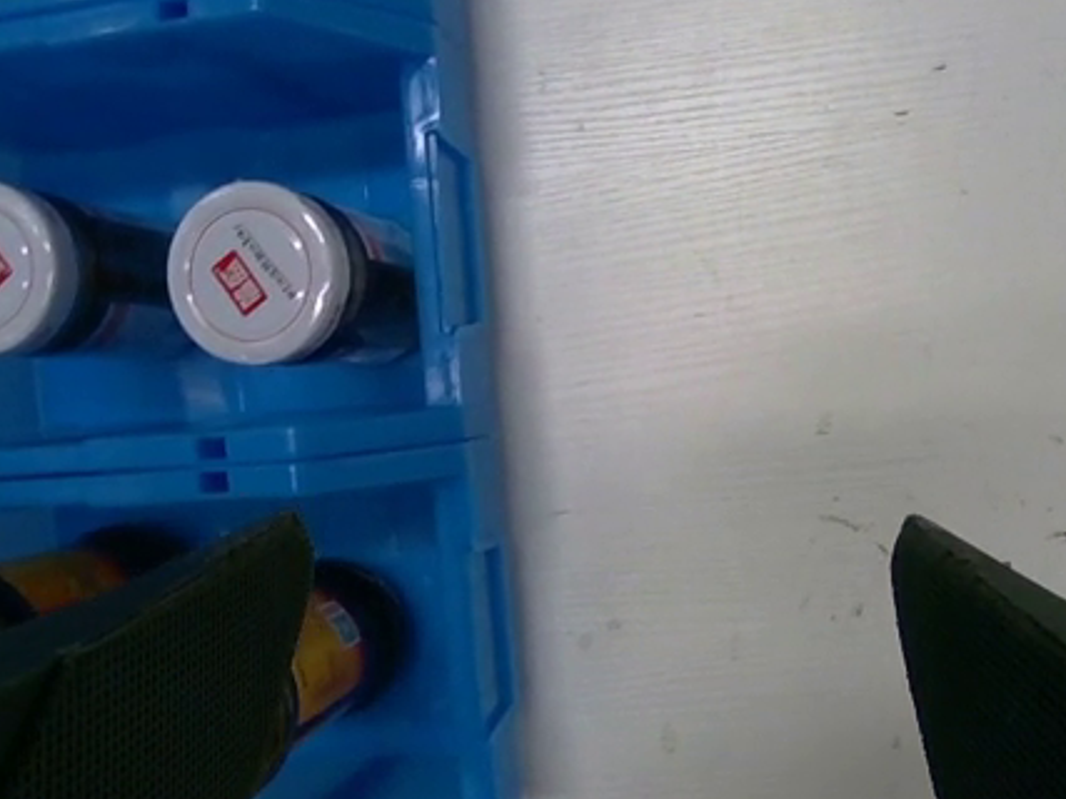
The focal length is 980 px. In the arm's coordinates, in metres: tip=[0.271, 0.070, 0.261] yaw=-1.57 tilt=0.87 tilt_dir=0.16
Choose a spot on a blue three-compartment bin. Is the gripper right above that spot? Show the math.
Blue three-compartment bin: pixel (53, 31)
Spot straight below the gripper: (738, 447)
Gap right in the picture ≈ -0.215 m
Gap up in the picture ≈ 0.137 m
Picture right, in the arm's axes = (cos(yaw), sin(yaw)) = (cos(-1.57), sin(-1.57)) = (0.001, -1.000)
Picture up, in the arm's axes = (-sin(yaw), cos(yaw)) = (1.000, 0.001)
Move = gap right × picture right + gap up × picture up = -0.215 × (0.001, -1.000) + 0.137 × (1.000, 0.001) = (0.137, 0.215) m
Target = tip + move = (0.271, 0.070) + (0.137, 0.215) = (0.408, 0.285) m
Length of the move = √(0.137² + 0.215²) = 0.255 m
Lined up (within 0.02 m)? 0.255 ≥ 0.02, so no
